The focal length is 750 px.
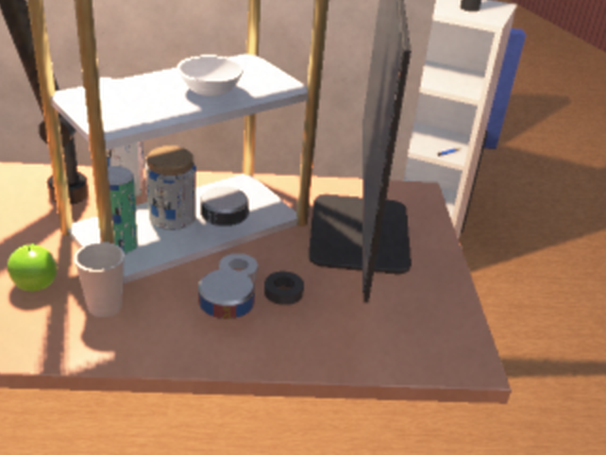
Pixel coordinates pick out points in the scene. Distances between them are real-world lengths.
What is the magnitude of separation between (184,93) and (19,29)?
10.74 inches

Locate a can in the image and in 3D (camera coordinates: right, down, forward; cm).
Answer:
(223, 206), at (-13.5, -3.4, 127.0)

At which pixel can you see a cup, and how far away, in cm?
(101, 282), 104.1 cm

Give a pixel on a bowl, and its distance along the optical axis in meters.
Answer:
(210,72), 1.196 meters

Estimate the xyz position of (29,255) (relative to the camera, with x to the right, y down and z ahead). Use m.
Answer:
(-0.401, 0.042, 1.090)

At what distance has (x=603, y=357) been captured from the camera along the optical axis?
2.44 meters

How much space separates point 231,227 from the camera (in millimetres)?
1283

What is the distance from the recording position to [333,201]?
138.6 cm

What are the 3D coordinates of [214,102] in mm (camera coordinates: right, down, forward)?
(-134, -184, 1138)

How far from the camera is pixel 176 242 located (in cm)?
123.4

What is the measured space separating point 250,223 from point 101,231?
0.974 feet

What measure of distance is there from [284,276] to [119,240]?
0.865 feet

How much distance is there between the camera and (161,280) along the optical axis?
116.9 cm

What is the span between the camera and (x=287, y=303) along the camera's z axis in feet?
3.74

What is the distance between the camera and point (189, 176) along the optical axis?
4.001 feet

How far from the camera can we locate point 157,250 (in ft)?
3.98
